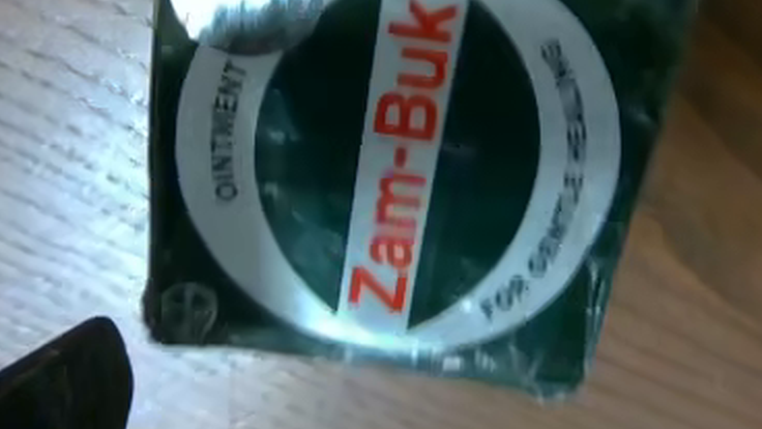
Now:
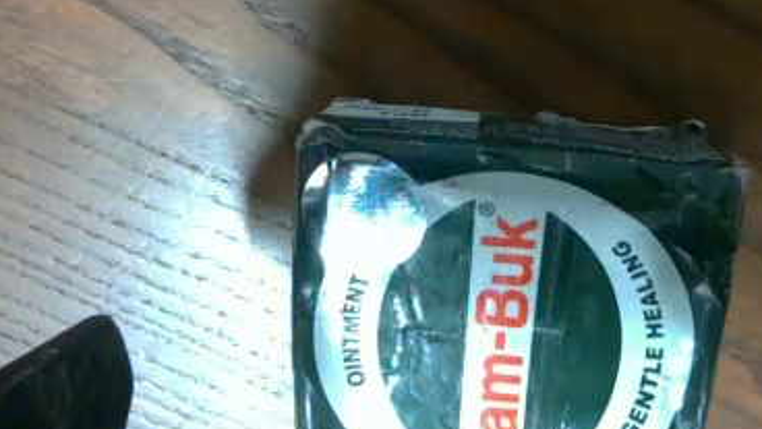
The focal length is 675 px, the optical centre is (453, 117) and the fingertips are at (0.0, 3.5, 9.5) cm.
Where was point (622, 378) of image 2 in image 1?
[534, 205]
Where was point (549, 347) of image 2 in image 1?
[457, 167]
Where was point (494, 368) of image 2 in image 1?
[391, 188]
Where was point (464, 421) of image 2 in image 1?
[352, 248]
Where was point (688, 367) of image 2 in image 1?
[608, 197]
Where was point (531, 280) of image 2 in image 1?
[443, 84]
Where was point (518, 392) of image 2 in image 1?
[417, 218]
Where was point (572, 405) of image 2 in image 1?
[476, 235]
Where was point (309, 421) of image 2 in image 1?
[165, 236]
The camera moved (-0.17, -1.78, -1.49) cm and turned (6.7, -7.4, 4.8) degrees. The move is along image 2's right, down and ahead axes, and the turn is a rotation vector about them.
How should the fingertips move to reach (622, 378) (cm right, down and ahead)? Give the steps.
Same point in image 1: (534, 205)
Lens distortion: small
Corrected for the turn = (534, 205) rotated by (-6.7, 7.4, -4.8) degrees = (638, 279)
Parallax in y = 279 − 378 = -99 px
Pixels from centre = 279 − 117 = 162 px
Depth = (focal length × move down − pixels from centre × move ahead) / parallax = (675 × (-1.78) − 162 × (-1.49)) / (-99) = (-1201.5 − (-241.38)) / (-99) = -960.12 / (-99) = 9.7 cm
Right of the camera = (x − centre x) × depth / focal length = (622 − 453) × 9.7 / 675 = 2.4 cm
Down from the camera = (y − centre y) × depth / focal length = (378 − 117) × 9.7 / 675 = 3.8 cm
From the fingertips = (right, down, depth) − fingertips = (2.4, 3.8, 9.7) − (0.0, 3.5, 9.5) = (2.4, 0.3, 0.2) cm
Would closing now pinch that exact spot? maybe
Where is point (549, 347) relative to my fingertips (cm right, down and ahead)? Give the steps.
Same point in image 1: (457, 167)
Lens distortion: small
Corrected for the turn = (457, 167) rotated by (-6.7, 7.4, -4.8) degrees = (553, 244)
Parallax in y = 244 − 347 = -103 px
Pixels from centre = 244 − 117 = 127 px
Depth = (focal length × move down − pixels from centre × move ahead) / parallax = (675 × (-1.78) − 127 × (-1.49)) / (-103) = (-1201.5 − (-189.23)) / (-103) = -1012.27 / (-103) = 9.8 cm
Right of the camera = (x − centre x) × depth / focal length = (549 − 453) × 9.8 / 675 = 1.4 cm
Down from the camera = (y − centre y) × depth / focal length = (347 − 117) × 9.8 / 675 = 3.3 cm
From the fingertips = (right, down, depth) − fingertips = (1.4, 3.3, 9.8) − (0.0, 3.5, 9.5) = (1.4, -0.2, 0.3) cm
Would closing now pinch that exact spot? yes
